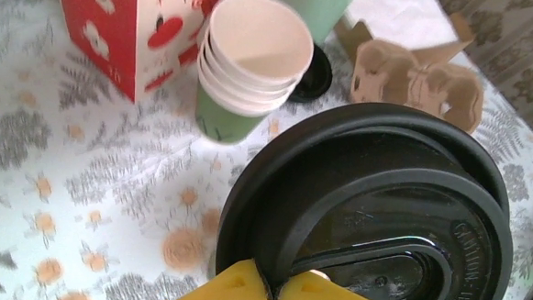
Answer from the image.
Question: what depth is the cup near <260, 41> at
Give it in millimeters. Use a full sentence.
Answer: The distance between the lens and the cup near <260, 41> is 293 mm.

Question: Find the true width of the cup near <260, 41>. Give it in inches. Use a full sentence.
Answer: To fit around the cup near <260, 41>, the fingers should spread 3.4 in.

